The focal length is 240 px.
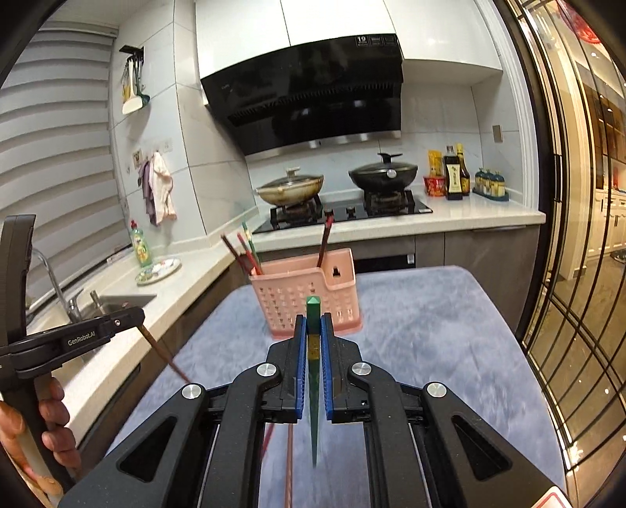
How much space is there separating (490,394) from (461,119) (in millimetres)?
1451

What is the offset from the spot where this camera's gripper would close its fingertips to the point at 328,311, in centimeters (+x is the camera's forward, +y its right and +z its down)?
(30.5, 2.4, 5.1)

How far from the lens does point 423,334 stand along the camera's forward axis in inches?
15.61

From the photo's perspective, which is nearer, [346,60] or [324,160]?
[346,60]

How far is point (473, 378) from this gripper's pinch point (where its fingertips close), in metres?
0.310

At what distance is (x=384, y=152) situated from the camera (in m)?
1.228

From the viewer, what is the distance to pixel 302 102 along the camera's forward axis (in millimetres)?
999

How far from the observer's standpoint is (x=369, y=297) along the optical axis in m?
0.548

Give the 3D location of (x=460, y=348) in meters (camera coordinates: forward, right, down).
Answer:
(0.337, 0.246, 0.145)

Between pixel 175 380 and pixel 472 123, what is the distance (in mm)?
1755

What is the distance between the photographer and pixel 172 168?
84.1 centimetres

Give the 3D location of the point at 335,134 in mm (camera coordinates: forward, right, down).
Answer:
(1163, 110, -687)

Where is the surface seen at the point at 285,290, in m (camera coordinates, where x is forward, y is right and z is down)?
(0.423, -0.052, 0.048)

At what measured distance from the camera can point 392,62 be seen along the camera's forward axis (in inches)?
28.21

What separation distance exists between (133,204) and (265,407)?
4.252 feet

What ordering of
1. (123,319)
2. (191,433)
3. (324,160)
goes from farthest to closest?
(324,160) → (123,319) → (191,433)

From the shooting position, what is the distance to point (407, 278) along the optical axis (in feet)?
1.904

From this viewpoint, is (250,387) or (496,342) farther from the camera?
(496,342)

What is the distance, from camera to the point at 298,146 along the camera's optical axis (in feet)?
4.047

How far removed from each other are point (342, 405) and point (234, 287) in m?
0.883

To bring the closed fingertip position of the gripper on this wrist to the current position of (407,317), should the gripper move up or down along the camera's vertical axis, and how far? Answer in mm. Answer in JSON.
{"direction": "down", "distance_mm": 71}

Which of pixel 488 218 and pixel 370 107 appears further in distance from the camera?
pixel 370 107

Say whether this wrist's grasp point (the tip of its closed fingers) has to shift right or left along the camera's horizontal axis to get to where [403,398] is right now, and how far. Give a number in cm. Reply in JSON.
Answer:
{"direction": "right", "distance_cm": 2.9}

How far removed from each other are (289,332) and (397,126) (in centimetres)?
115.9

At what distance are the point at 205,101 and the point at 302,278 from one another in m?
1.071

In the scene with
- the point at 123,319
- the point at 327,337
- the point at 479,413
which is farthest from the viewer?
the point at 479,413

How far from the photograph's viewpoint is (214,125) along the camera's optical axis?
1.003 m
